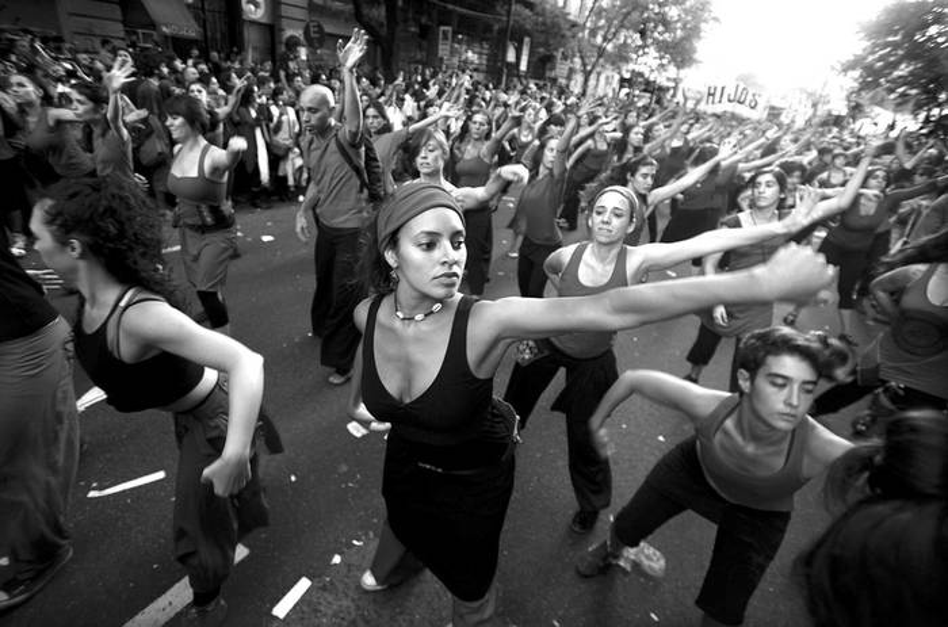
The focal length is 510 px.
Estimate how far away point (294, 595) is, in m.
2.562
